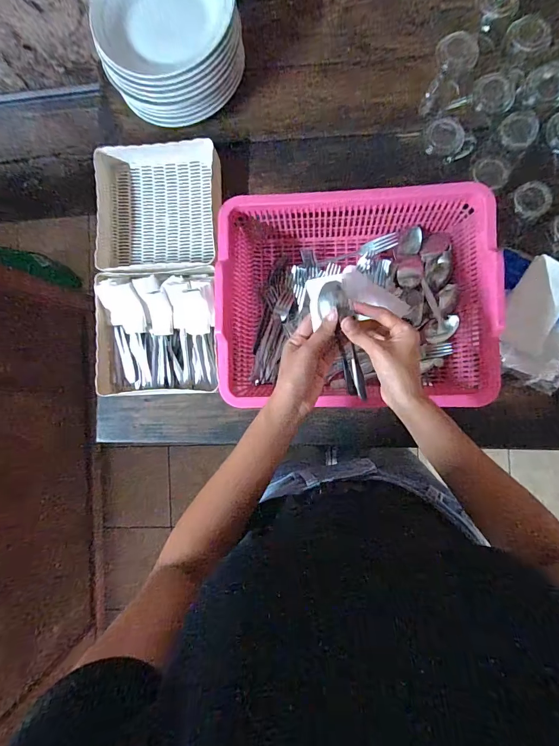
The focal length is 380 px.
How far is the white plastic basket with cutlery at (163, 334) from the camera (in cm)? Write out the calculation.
Edges: (96, 334), (214, 334)
True span ≈ 20.3 cm
Apparent span = 214 - 96 = 118 px
Distance = focal length × true span / apparent span = 380 × 20.3 / 118 = 65.4 cm
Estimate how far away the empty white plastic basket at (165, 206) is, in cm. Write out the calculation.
Edges: (157, 143), (157, 271)
True span ≈ 22.7 cm
Apparent span = 271 - 143 = 128 px
Distance = focal length × true span / apparent span = 380 × 22.7 / 128 = 67.4 cm
